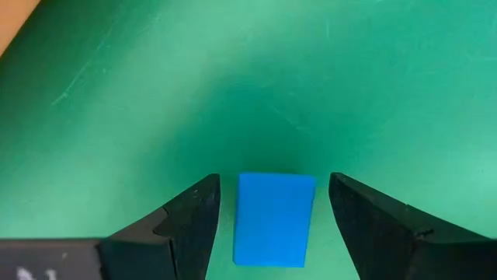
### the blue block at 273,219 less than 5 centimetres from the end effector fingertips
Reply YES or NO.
YES.

